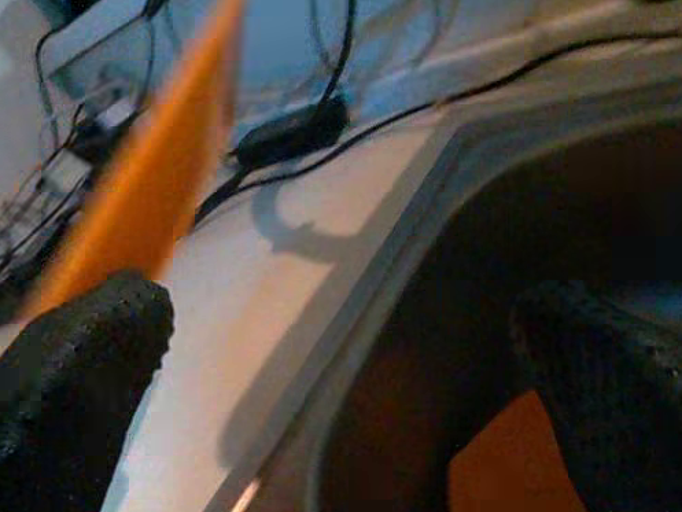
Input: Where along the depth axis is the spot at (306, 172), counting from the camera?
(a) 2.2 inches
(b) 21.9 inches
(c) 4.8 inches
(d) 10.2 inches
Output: b
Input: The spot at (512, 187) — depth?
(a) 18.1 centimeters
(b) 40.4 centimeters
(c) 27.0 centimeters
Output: b
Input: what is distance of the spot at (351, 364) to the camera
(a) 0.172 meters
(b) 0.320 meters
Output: b
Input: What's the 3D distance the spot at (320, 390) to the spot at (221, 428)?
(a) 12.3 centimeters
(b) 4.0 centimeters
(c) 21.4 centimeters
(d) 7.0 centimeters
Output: d
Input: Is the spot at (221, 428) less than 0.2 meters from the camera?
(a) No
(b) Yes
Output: a
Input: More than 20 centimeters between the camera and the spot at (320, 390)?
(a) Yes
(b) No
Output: a
